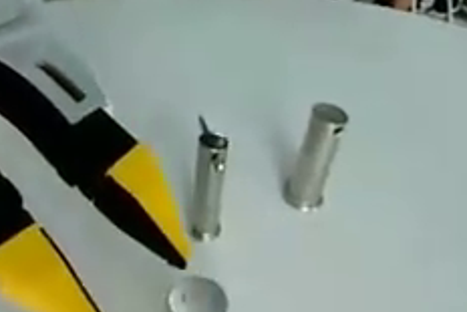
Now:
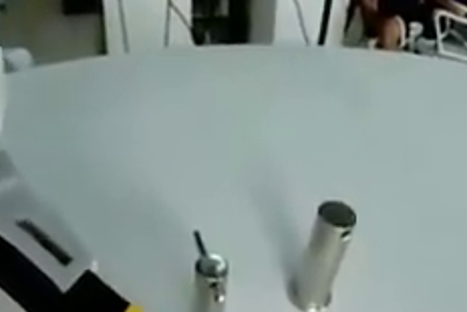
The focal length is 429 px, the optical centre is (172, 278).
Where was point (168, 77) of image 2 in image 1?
[178, 11]
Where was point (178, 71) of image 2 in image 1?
[187, 4]
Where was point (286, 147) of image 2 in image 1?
[287, 76]
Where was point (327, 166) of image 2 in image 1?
[326, 91]
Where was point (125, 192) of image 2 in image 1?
[133, 101]
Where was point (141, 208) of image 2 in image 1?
[147, 114]
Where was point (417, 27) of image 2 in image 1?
out of view
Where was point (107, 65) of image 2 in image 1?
out of view
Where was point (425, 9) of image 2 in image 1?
out of view
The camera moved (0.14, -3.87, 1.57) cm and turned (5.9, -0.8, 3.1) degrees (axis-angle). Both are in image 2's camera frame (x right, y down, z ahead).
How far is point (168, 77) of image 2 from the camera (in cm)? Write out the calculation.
Same point in image 1: (178, 11)
Lens distortion: too large to triangulate
Depth by eye ~ 42.6 cm
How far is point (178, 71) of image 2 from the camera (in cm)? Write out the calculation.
Same point in image 1: (187, 4)
Lens distortion: too large to triangulate
Depth by eye ~ 43.6 cm
